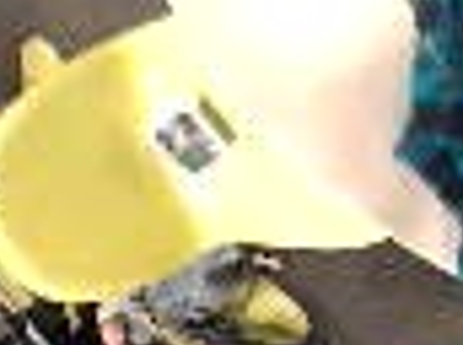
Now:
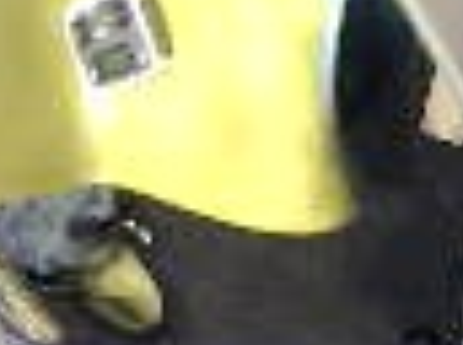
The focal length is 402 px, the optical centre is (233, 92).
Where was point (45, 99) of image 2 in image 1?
[157, 198]
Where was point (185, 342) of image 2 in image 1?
[332, 343]
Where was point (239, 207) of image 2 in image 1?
[322, 235]
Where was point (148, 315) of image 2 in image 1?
[296, 329]
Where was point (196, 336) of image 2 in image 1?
[340, 336]
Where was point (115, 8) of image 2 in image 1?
[182, 120]
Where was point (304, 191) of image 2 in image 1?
[364, 212]
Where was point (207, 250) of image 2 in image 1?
[328, 262]
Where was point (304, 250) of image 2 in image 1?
hidden
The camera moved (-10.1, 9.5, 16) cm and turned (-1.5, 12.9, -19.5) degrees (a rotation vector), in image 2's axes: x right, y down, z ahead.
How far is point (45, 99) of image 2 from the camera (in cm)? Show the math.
Same point in image 1: (157, 198)
Lens distortion: too large to triangulate
Estimated depth ≈ 62.2 cm
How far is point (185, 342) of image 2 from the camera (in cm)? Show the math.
Same point in image 1: (332, 343)
Lens distortion: too large to triangulate
Estimated depth ≈ 135.9 cm
